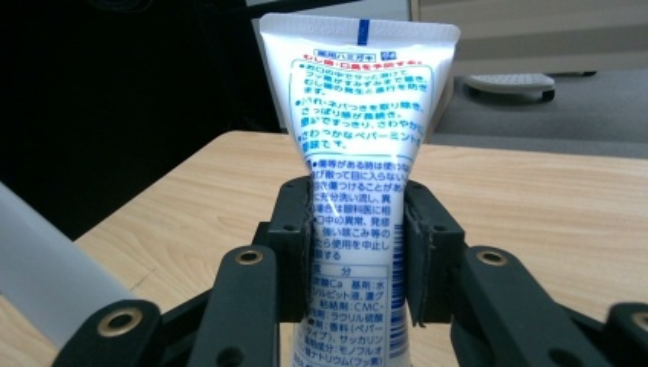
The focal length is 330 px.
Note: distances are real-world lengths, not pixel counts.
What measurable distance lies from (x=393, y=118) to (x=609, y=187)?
291 millimetres

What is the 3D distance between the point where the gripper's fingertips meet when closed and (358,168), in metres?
0.028

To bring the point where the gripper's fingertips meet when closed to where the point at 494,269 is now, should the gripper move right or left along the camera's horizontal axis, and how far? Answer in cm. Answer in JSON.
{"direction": "right", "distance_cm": 2.6}

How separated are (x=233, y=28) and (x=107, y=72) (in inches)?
17.53

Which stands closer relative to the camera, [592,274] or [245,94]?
[592,274]

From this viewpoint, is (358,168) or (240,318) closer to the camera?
(240,318)

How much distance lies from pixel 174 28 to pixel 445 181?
1.221m

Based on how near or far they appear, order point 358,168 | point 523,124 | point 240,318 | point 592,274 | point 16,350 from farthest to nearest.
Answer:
point 523,124, point 16,350, point 592,274, point 358,168, point 240,318

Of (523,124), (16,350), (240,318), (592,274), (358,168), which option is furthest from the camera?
(523,124)

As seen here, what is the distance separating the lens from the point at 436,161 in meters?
0.358

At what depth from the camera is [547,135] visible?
1.266 meters

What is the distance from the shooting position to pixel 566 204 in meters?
0.271

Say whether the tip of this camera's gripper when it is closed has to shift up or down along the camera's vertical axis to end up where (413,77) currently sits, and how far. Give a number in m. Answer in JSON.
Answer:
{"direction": "up", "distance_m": 0.035}

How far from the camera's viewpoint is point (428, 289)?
75 mm

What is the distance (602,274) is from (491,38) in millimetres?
1091

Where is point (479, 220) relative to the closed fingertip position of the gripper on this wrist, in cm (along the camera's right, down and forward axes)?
(12.2, 2.5, 16.5)

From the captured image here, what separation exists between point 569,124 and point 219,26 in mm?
1392

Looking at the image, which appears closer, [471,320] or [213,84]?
[471,320]

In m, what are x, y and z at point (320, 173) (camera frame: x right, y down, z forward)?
(-0.001, -0.002, 0.087)

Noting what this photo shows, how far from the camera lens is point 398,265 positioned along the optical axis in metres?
0.085

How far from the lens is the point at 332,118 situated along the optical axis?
8.9cm

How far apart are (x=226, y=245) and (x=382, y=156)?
26.8cm

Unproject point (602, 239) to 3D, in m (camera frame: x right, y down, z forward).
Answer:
(0.202, 0.041, 0.238)

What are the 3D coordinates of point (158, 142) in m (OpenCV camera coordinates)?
(-0.586, -0.142, 1.173)

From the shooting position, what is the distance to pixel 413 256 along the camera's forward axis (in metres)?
0.082

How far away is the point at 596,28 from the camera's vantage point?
0.952 m

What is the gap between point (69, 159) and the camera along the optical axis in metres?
0.933
